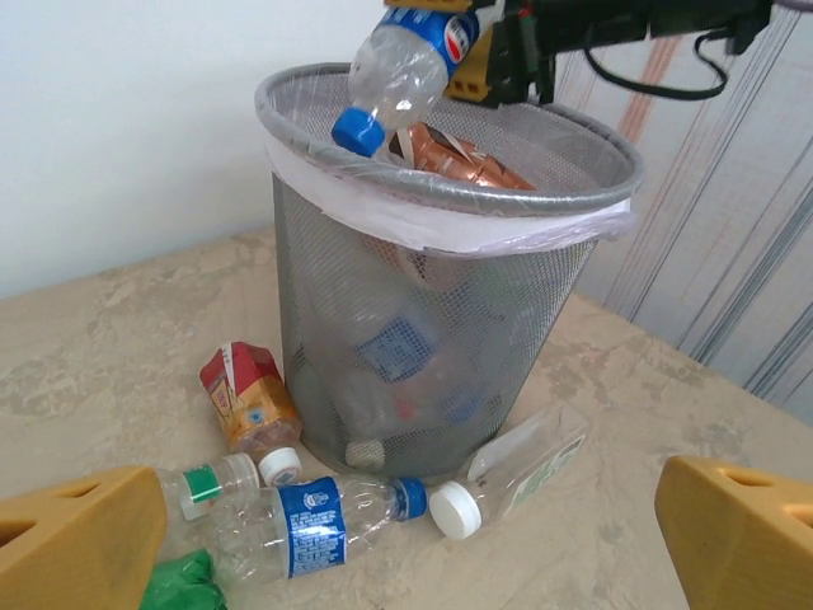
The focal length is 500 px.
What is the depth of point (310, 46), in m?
0.647
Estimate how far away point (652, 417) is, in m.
0.540
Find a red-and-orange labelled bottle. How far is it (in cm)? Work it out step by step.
Pixel: (248, 397)
Edges: (222, 429), (290, 400)
Size in the image = √((290 - 222)² + (429 - 400)²) = 74 px
Real size ≈ 5.7 cm
Depth = focal length × real size / size in the image = 500 × 5.7 / 74 = 38.5 cm
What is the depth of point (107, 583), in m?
0.080
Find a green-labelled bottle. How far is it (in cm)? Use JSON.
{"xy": [210, 483], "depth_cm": 35.1}
